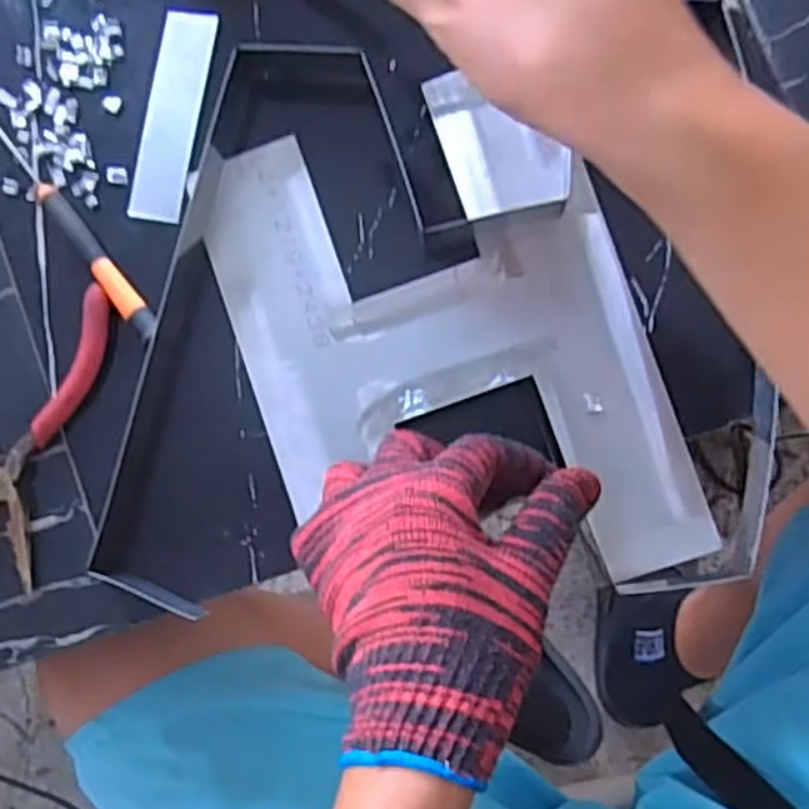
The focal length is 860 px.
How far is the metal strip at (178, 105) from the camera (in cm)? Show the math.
Edges: (194, 12), (150, 223)
True size ~ 10.5 cm
Apparent size = sqrt((194 - 150)**2 + (223 - 12)**2) = 216 px
Distance = focal length * true size / apparent size = 860 * 10.5 / 216 = 41.8 cm
